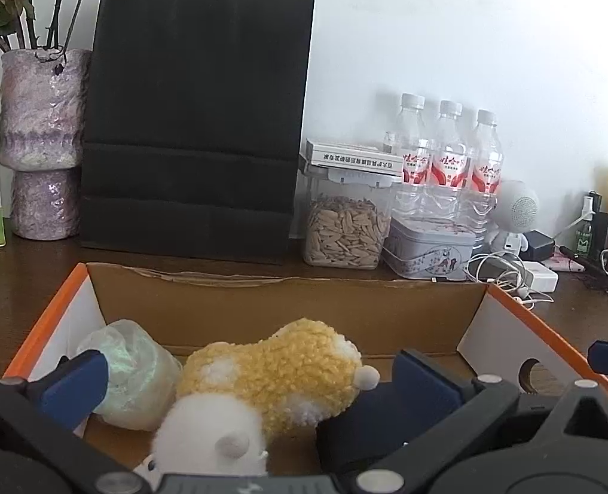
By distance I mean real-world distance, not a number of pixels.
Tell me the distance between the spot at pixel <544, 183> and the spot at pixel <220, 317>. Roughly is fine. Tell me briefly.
Roughly 25 inches.
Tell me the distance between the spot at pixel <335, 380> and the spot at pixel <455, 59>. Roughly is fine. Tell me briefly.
Roughly 22 inches.
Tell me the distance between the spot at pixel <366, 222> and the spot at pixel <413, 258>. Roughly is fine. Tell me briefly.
Roughly 3 inches.
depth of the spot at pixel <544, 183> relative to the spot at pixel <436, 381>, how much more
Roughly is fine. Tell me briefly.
By about 23 inches.
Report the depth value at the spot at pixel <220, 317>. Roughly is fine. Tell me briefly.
Maybe 13 inches.
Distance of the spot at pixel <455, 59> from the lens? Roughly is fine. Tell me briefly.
Around 24 inches.
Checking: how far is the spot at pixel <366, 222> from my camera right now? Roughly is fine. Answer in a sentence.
The camera is 21 inches from the spot at pixel <366, 222>.
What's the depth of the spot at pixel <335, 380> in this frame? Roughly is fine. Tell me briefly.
Somewhere near 8 inches.
